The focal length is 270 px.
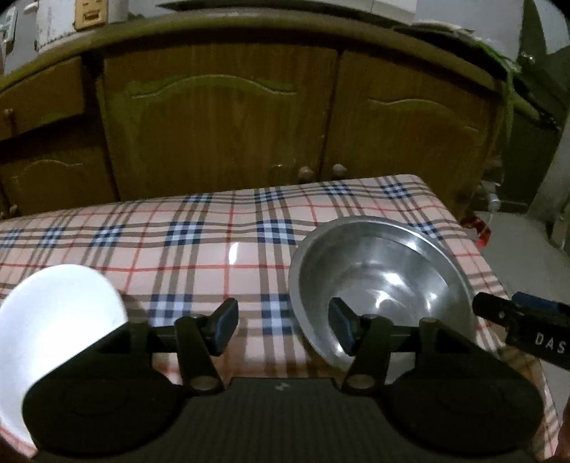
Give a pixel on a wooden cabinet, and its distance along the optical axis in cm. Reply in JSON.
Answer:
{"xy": [221, 135], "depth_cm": 38.8}

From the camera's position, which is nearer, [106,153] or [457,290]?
[457,290]

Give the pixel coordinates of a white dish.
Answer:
(60, 321)

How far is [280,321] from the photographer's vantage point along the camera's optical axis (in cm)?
22.0

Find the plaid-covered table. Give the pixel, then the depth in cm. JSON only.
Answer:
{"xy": [199, 249], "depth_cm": 26.2}

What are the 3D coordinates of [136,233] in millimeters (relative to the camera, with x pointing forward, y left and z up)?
(274, 171, 11)

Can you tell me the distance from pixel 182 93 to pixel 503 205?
6.012 ft

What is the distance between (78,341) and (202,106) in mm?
350

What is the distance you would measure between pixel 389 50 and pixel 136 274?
17.90 inches

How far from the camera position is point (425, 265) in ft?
0.74

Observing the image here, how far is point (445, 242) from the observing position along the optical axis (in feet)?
1.00

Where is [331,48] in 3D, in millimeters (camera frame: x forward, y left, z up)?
(306, -68, 283)

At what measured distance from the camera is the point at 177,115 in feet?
1.17

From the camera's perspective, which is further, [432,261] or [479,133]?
[479,133]

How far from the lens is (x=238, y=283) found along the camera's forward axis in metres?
0.24

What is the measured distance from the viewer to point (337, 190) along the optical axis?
38.2 centimetres

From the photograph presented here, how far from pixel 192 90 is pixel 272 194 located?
0.20 metres

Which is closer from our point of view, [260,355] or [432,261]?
[260,355]

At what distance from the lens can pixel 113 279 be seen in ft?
0.74

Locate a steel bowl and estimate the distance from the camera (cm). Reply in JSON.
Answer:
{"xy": [385, 281], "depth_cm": 24.0}

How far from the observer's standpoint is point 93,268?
23.1cm
